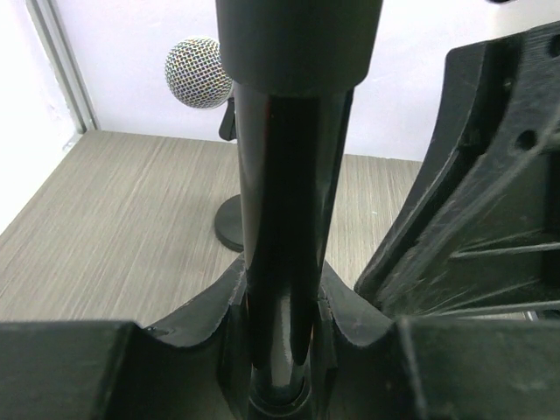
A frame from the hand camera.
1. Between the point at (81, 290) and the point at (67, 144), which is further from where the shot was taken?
The point at (67, 144), by depth.
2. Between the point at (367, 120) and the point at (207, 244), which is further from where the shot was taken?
The point at (367, 120), by depth.
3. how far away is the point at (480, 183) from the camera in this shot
Roughly 5.2 inches.
